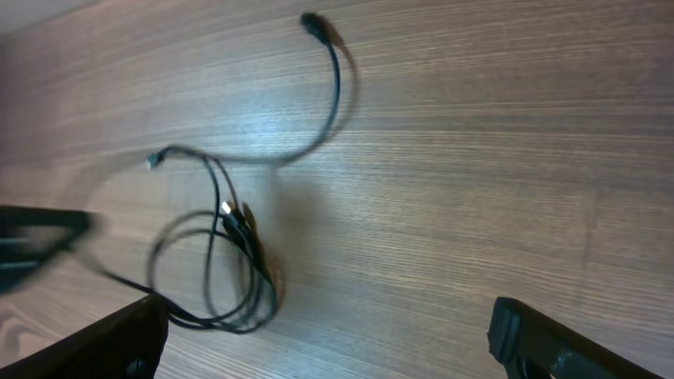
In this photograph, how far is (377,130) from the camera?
34.5cm

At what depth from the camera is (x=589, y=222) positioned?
26.5cm

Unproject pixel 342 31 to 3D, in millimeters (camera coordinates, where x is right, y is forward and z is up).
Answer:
(10, 363, 168)

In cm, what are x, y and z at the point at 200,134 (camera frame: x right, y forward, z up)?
(-17.6, 45.3, 7.2)

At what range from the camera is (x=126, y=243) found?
0.518 m

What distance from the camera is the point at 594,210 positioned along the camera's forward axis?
10.40 inches

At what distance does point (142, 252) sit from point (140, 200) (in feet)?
0.251

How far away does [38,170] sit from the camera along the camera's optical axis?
642 millimetres

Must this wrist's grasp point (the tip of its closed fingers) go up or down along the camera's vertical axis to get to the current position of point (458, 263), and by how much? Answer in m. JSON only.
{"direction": "down", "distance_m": 0.033}

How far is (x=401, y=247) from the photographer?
1.087ft

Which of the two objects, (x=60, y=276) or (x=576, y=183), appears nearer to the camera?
(x=576, y=183)

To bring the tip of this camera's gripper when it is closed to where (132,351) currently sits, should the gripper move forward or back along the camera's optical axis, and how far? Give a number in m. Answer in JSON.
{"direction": "back", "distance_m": 0.017}

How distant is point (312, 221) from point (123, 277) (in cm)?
34.7

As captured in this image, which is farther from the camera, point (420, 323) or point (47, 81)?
point (47, 81)

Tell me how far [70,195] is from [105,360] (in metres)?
0.666

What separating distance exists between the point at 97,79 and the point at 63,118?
0.116m

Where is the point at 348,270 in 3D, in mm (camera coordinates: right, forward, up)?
(15, 356, -85)

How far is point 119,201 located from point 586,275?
595mm

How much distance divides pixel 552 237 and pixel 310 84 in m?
0.277

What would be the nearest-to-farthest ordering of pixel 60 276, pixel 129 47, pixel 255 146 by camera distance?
pixel 255 146, pixel 129 47, pixel 60 276

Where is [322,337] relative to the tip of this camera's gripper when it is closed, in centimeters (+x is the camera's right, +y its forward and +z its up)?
(-1.1, 27.2, -12.5)

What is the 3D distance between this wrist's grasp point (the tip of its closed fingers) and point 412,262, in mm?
246

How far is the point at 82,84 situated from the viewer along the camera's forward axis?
0.581 metres

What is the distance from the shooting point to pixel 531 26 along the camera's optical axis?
28.5cm

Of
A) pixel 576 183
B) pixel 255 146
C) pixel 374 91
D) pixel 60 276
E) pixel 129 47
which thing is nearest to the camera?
pixel 576 183

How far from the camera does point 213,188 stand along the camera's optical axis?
0.441 m

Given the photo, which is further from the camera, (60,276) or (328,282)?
(60,276)
